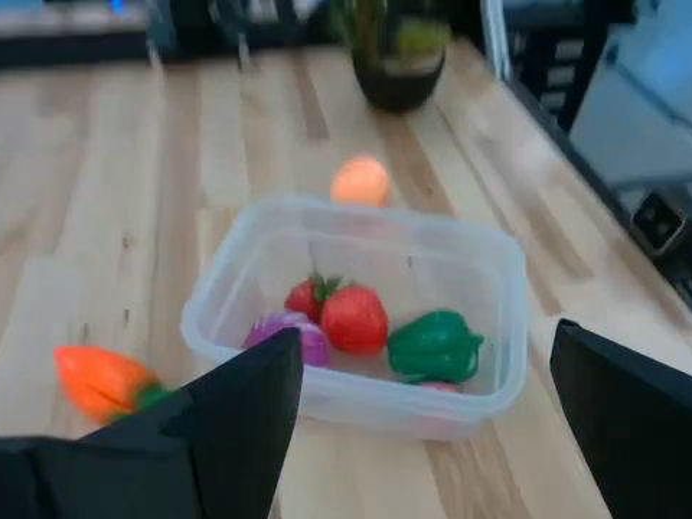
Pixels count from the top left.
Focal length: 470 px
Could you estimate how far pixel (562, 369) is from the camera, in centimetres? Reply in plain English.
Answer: Pixel (562, 369) has a depth from the camera of 9.7 centimetres.
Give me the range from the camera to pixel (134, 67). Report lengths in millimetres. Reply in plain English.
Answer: From where the picture was taken, pixel (134, 67) is about 596 millimetres away.
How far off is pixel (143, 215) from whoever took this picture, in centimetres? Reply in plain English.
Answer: The distance from the camera to pixel (143, 215) is 41.7 centimetres.
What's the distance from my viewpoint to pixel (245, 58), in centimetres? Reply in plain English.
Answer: Pixel (245, 58) sits 60.5 centimetres from the camera.
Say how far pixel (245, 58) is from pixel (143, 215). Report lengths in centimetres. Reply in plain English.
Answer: Measured in 3D, the distance from pixel (245, 58) to pixel (143, 215) is 29.1 centimetres.
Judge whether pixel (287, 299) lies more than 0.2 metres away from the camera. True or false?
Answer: true
